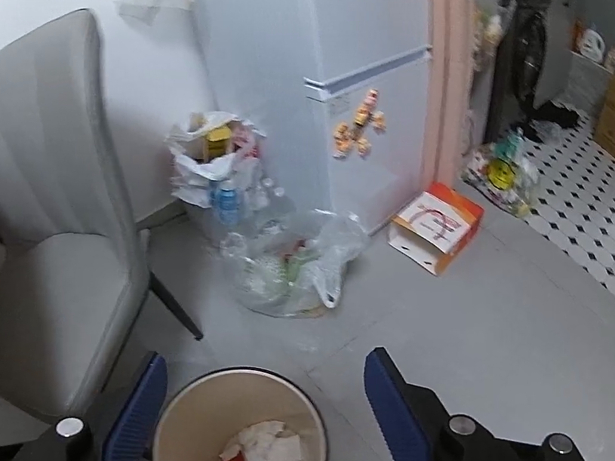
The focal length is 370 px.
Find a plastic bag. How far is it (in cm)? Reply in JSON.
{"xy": [288, 273], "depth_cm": 97.0}
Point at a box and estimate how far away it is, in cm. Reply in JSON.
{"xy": [434, 227], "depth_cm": 102.9}
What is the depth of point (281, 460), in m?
0.62
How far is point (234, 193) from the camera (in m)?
0.96
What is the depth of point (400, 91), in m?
0.86
